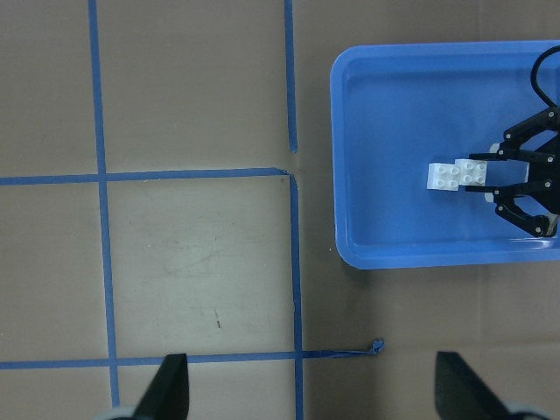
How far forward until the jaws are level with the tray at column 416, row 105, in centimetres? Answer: 36.8cm
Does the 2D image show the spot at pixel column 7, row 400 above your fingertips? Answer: no
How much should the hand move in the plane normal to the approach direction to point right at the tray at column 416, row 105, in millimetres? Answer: 157mm to the right, 153mm up
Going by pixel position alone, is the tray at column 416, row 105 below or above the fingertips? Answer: above
